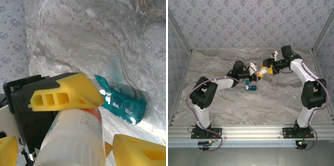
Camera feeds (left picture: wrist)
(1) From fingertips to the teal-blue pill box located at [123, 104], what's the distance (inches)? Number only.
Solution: 7.4
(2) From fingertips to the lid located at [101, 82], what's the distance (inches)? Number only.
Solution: 7.5
